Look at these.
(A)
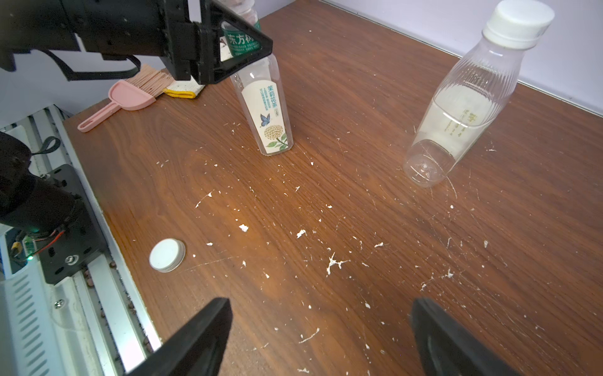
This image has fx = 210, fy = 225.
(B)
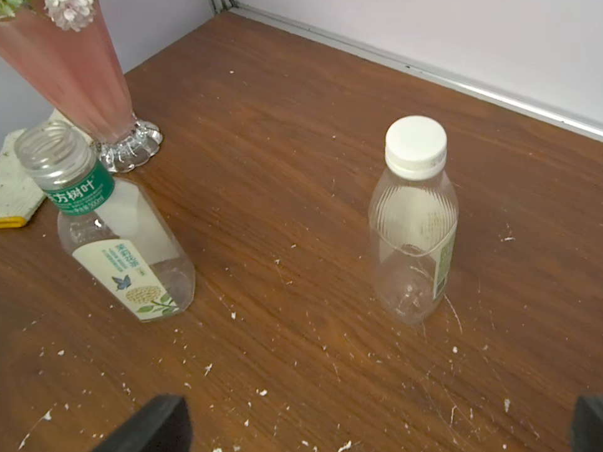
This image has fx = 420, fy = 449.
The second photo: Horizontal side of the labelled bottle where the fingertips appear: right
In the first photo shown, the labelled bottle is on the right.
